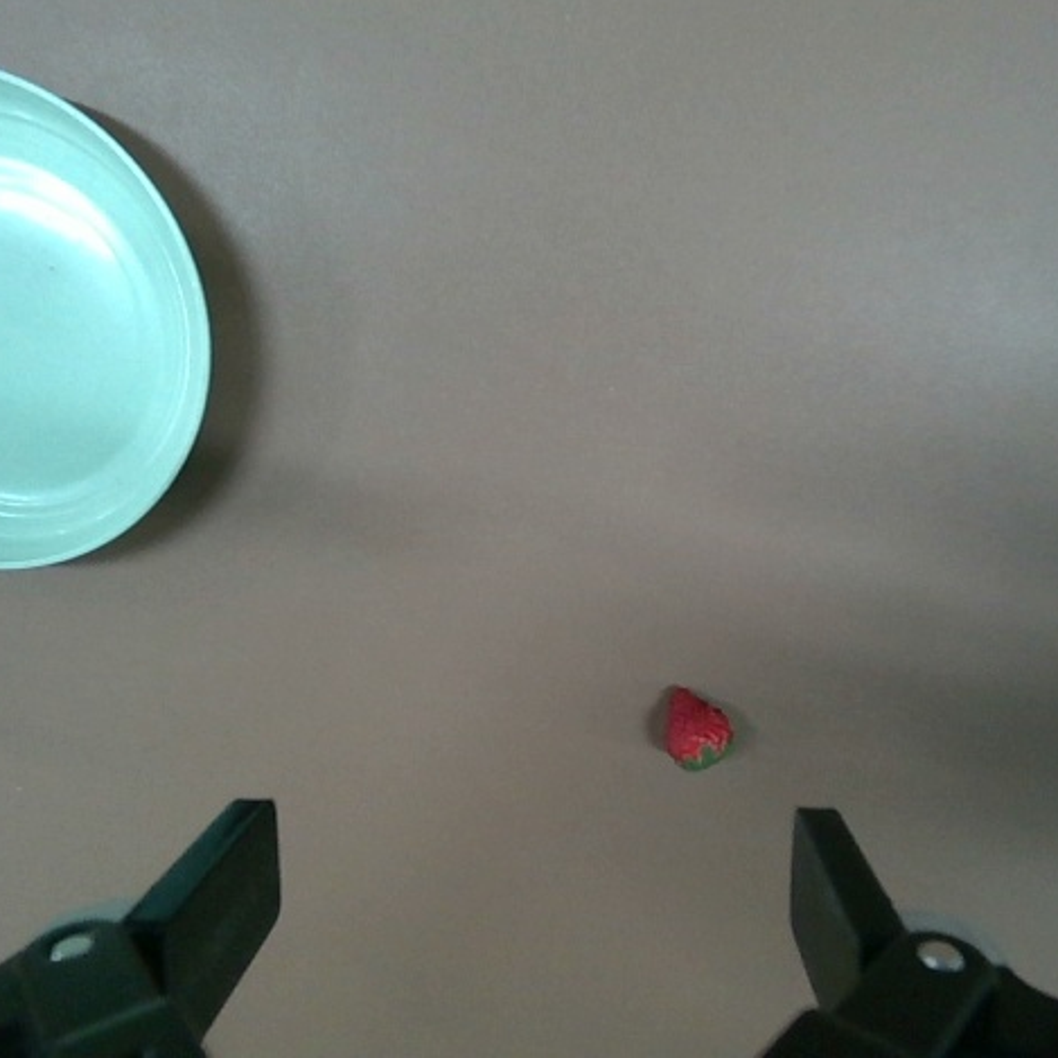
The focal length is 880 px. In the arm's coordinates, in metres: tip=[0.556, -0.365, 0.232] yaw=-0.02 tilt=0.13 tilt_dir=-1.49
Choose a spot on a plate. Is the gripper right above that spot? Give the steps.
Plate: pixel (21, 316)
Spot straight below the gripper: (561, 554)
Gap right in the picture ~ -0.223 m
Gap up in the picture ~ 0.110 m
Picture right, in the arm's axes = (cos(yaw), sin(yaw)) = (cos(-0.02), sin(-0.02)) = (1.000, -0.020)
Picture up, in the arm's axes = (-sin(yaw), cos(yaw)) = (0.020, 1.000)
Move = gap right * picture right + gap up * picture up = -0.223 * (1.000, -0.020) + 0.110 * (0.020, 1.000) = (-0.221, 0.114) m
Goal = tip + move = (0.556, -0.365) + (-0.221, 0.114) = (0.335, -0.251) m
Length of the move = sqrt((-0.221)**2 + 0.114**2) = 0.249 m
Lined up (within 0.02 m)? 0.249 >= 0.02, so no
